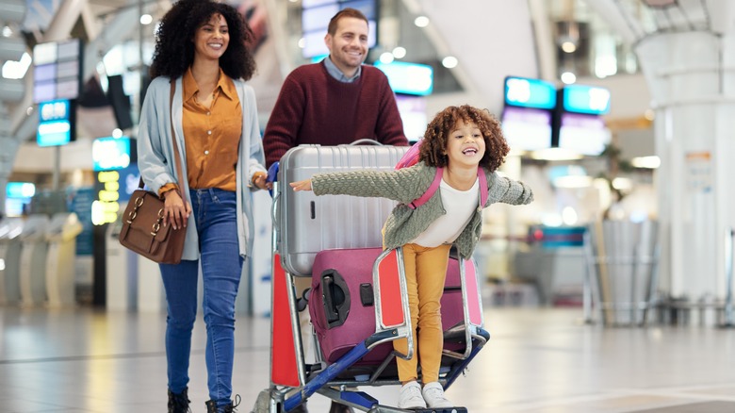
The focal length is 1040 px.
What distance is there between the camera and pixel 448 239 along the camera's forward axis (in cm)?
354

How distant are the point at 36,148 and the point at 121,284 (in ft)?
67.2

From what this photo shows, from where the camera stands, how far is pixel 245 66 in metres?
4.26

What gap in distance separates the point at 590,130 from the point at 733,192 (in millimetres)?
5286

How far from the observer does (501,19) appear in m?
18.5

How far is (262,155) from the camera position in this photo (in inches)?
167

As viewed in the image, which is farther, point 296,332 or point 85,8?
point 85,8

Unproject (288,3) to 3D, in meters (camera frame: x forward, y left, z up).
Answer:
(33.62, 2.54, 6.57)

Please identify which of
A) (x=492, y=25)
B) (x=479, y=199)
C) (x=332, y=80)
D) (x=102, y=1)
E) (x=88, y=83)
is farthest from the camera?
(x=102, y=1)

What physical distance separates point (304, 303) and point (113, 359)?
3628mm

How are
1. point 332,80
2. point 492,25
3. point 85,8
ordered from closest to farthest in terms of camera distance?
point 332,80 < point 492,25 < point 85,8

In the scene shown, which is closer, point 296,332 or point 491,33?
point 296,332

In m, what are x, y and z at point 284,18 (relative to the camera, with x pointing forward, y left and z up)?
(33.94, 2.72, 6.14)

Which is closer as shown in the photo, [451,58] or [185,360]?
[185,360]

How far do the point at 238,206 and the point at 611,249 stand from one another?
886 cm

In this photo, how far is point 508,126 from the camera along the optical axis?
1556 centimetres

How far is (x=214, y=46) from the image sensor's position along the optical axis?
4.09 meters

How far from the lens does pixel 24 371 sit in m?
6.35

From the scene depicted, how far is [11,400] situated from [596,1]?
985cm

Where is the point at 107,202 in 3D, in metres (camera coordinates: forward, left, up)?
(17.91, 4.47, 0.07)

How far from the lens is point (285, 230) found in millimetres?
3715

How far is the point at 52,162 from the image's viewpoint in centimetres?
3494

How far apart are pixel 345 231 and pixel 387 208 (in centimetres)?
20
